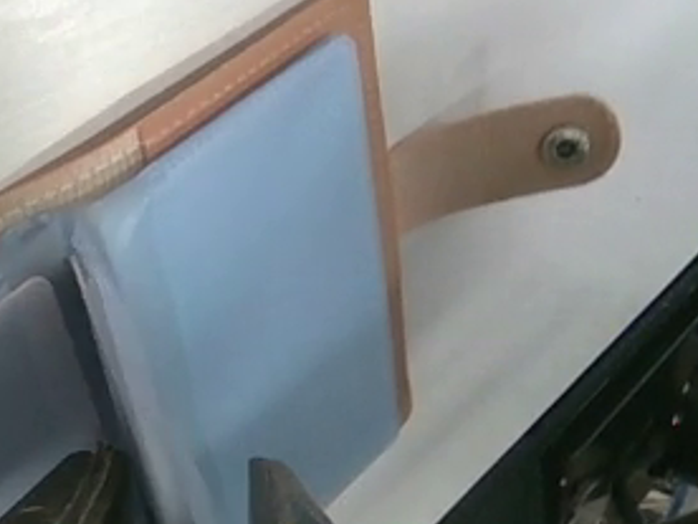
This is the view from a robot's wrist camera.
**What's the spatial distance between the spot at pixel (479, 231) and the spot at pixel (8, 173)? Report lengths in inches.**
5.7 in

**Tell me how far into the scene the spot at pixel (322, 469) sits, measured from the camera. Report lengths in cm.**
22.9 cm

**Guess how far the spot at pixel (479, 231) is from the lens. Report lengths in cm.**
27.3 cm

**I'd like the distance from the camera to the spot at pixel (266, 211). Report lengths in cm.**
19.2 cm

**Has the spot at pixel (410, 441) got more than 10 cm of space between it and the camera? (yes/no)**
yes

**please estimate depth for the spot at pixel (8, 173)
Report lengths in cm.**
15.1 cm

